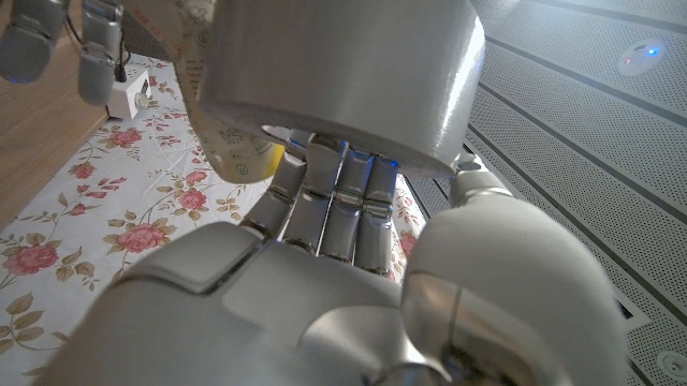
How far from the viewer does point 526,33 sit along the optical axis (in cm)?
116.4

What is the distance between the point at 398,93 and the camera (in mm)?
75

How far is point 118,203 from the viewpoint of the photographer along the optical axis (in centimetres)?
43.7

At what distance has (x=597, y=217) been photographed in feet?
2.88

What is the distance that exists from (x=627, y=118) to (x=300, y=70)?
4.070ft

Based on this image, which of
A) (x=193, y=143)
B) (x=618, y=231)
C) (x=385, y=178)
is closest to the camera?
(x=385, y=178)

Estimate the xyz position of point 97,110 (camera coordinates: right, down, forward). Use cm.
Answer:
(-55.8, -18.7, 53.1)

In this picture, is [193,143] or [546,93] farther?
[546,93]

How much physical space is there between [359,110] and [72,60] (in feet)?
2.22

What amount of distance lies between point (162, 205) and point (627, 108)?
1393mm

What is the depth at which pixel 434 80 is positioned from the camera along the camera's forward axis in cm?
8.0

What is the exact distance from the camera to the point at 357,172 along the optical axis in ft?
0.39

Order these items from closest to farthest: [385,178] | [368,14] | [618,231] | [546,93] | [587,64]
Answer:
[368,14] < [385,178] < [618,231] < [587,64] < [546,93]

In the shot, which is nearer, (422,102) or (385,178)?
(422,102)

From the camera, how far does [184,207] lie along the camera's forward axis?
47.5cm

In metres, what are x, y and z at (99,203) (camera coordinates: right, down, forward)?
(-0.444, 0.003, 0.425)

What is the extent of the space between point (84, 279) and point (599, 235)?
140.0cm

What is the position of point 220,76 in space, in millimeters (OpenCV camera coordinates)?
(-43, -39, 81)

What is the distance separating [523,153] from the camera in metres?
1.18

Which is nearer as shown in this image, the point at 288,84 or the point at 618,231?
the point at 288,84

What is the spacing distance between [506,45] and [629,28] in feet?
1.73

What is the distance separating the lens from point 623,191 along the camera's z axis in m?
0.81

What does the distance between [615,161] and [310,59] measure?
122.4 cm
